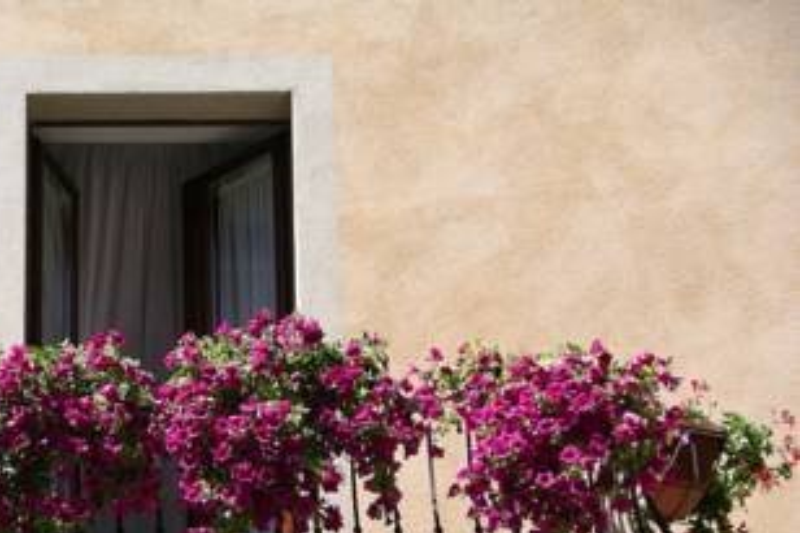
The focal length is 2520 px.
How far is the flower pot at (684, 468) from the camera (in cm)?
793.4
